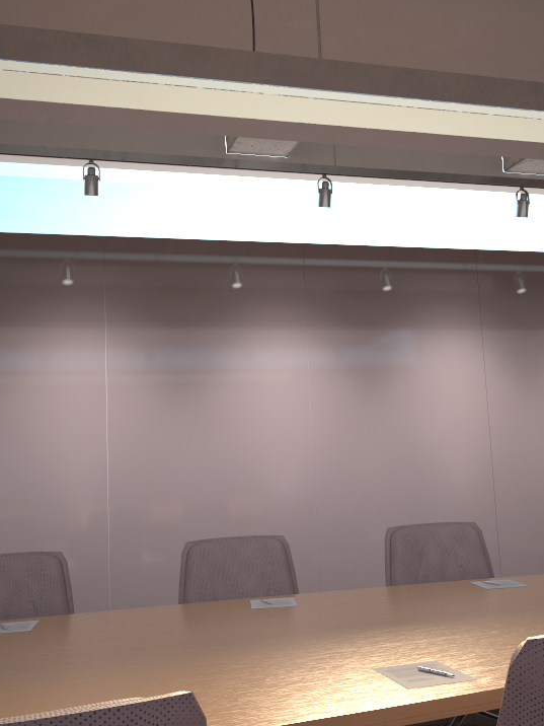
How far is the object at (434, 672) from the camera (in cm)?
207.9
